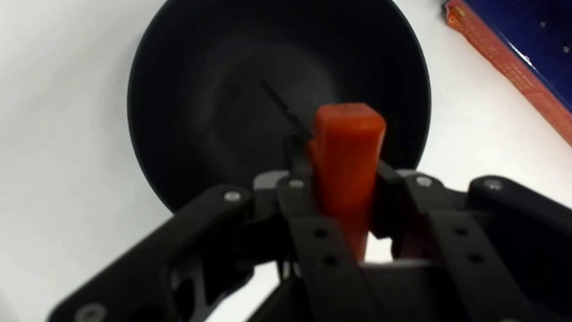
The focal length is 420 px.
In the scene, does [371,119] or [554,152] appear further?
[554,152]

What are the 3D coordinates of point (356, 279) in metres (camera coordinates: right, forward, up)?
(0.013, 0.082, -0.023)

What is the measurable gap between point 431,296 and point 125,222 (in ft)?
0.937

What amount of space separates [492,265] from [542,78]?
0.230 meters

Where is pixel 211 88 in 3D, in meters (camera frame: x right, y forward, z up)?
(-0.054, 0.302, 0.052)

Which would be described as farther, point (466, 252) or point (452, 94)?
point (452, 94)

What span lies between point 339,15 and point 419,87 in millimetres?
69

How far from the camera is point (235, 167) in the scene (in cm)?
30.6

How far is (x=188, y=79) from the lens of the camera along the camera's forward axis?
291mm

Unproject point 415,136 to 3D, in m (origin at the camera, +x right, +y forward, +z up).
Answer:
(0.080, 0.267, 0.015)

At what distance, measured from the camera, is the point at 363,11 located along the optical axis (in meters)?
0.268

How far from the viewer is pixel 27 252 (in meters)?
0.328

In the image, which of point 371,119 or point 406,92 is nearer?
point 371,119

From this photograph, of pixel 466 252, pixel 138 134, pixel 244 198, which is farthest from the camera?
pixel 138 134

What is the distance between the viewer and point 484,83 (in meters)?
0.316

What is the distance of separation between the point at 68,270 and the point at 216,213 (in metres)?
0.274

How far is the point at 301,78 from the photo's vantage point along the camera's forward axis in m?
0.305

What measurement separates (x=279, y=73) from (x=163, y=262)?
0.757 feet

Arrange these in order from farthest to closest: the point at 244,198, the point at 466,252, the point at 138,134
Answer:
the point at 138,134 > the point at 244,198 > the point at 466,252

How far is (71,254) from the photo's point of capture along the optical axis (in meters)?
0.327

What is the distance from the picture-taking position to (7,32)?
32.2cm

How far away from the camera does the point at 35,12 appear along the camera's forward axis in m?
0.322

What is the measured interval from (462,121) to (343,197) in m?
0.218
